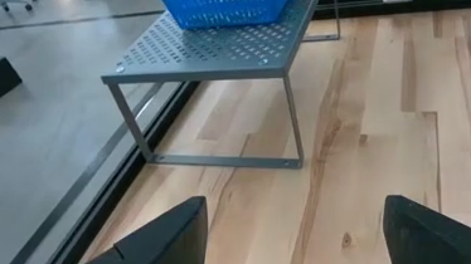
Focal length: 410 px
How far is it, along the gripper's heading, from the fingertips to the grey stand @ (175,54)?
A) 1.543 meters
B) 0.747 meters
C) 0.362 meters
C
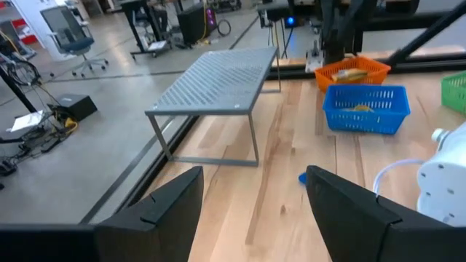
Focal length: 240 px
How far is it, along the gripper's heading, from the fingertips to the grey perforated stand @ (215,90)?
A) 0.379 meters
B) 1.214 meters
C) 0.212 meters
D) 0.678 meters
A
